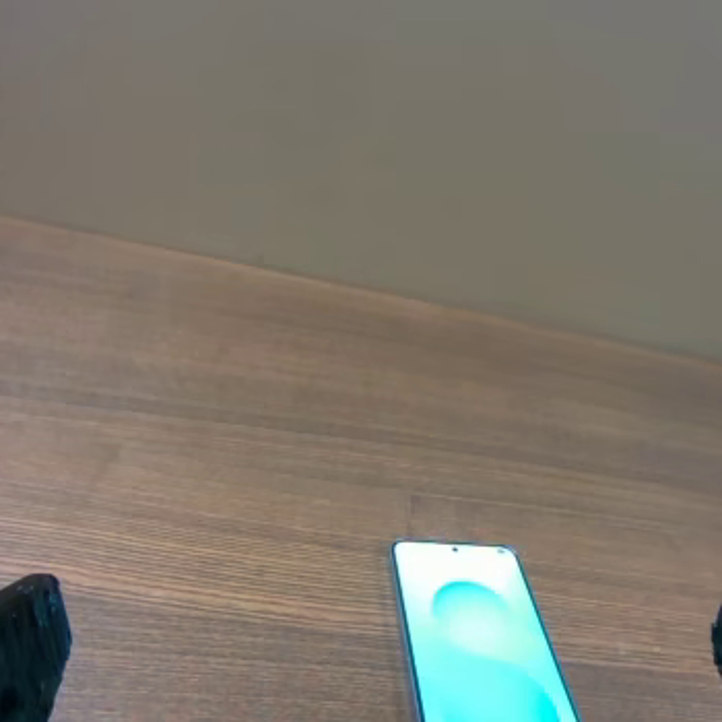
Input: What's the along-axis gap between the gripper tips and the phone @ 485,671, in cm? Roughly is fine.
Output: 13
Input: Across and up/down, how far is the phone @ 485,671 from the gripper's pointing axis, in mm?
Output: right: 39, down: 172
